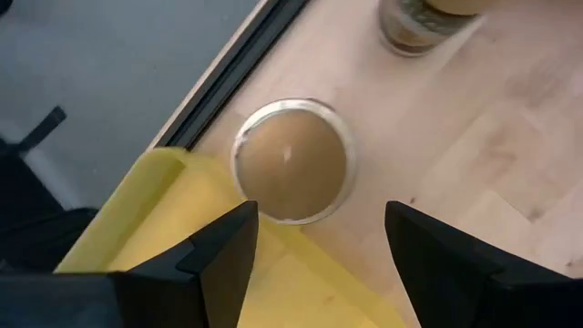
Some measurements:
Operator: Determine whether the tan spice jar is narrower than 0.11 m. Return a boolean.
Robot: True
